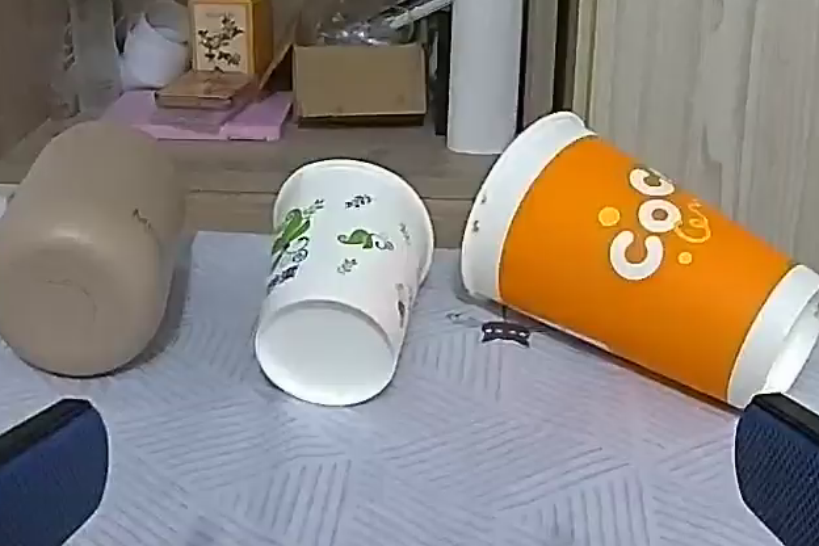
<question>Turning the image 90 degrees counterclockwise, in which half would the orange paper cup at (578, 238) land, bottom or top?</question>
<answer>Top.</answer>
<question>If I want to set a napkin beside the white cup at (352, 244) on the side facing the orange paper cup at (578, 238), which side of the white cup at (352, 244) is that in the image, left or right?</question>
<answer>Right.</answer>
